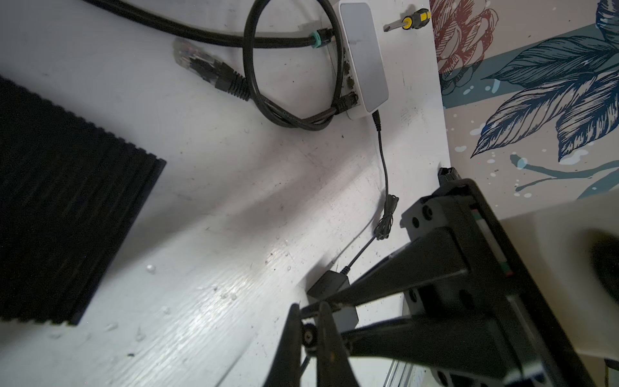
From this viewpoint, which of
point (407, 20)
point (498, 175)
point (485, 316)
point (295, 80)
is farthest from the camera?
point (498, 175)

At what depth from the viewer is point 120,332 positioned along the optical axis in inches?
4.24

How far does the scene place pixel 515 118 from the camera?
0.510 m

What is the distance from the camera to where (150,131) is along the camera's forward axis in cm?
11.7

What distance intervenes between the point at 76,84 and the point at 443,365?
192 mm

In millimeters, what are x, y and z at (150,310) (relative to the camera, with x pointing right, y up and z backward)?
(-85, -61, -116)

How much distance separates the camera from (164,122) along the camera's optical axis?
121 millimetres

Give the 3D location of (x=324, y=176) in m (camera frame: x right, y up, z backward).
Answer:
(0.016, 0.012, -0.217)

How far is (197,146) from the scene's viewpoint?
0.438 ft

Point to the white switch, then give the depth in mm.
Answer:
(363, 57), 229 mm

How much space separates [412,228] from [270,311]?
12.1 centimetres

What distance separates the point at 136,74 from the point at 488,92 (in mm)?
683

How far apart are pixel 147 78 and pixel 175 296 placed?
0.372 ft

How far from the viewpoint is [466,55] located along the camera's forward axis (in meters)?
0.517

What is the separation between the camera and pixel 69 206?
0.255 feet

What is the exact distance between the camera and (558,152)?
1.609 feet

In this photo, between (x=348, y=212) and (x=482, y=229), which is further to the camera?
(x=348, y=212)

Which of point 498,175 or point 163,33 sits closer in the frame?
point 163,33
